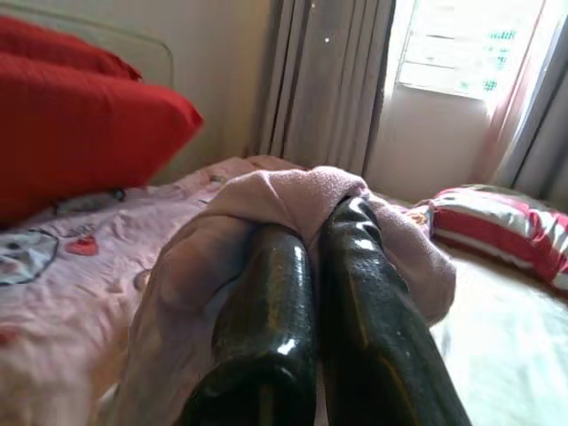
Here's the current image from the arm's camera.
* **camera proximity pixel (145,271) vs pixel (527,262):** Pixel (145,271)
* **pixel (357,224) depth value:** 8.4 centimeters
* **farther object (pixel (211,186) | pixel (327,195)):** Pixel (211,186)
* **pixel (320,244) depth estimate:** 8.2 centimeters
